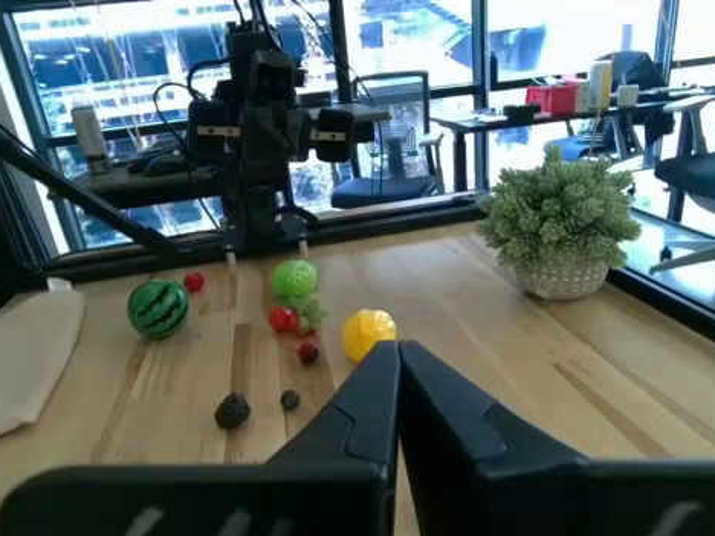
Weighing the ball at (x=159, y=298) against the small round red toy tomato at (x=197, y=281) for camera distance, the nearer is the ball.
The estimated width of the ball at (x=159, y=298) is 2.3 in.
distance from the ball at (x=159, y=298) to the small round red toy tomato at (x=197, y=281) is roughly 5.2 in
